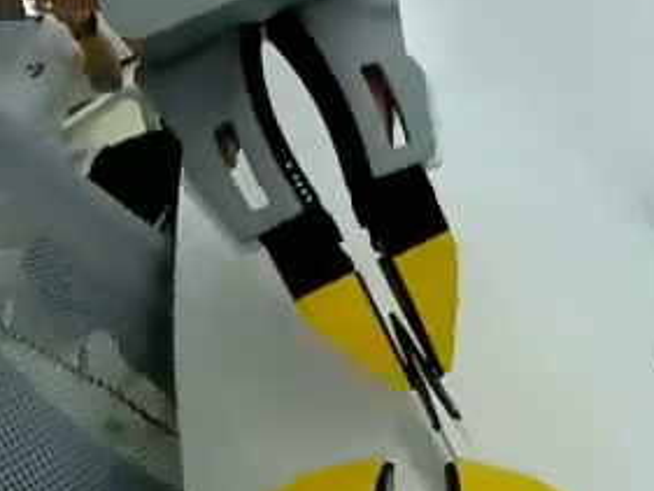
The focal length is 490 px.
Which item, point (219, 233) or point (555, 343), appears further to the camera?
point (219, 233)

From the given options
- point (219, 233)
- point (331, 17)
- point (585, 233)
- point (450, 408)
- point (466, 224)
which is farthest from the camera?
point (219, 233)

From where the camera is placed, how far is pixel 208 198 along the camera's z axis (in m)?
0.139

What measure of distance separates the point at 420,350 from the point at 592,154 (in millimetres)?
180

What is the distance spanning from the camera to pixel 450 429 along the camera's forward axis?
17.1 cm

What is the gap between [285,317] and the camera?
0.785 ft

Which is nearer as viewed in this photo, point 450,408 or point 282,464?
point 450,408

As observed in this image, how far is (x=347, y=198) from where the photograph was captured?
11.51 inches

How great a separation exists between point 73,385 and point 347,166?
0.182 m

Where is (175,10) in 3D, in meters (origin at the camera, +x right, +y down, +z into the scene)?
(-0.038, -0.054, 0.103)

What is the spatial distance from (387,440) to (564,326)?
0.086 meters

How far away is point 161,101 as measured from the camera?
13.3 cm

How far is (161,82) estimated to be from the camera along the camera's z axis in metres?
0.132

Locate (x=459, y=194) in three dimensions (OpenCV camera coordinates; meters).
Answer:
(0.074, -0.028, 0.266)

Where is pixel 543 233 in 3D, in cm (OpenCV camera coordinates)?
(10.6, -0.5, 22.5)

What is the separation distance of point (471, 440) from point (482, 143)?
0.196m

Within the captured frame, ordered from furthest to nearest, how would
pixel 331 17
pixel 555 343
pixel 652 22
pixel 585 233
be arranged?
pixel 652 22 → pixel 585 233 → pixel 555 343 → pixel 331 17

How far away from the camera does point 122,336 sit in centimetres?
26.2

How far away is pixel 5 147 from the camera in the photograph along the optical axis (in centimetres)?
24.1

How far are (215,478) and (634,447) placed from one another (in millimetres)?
162

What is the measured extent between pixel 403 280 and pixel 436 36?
388mm

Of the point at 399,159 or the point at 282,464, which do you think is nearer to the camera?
the point at 399,159

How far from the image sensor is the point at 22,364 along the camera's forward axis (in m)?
0.209
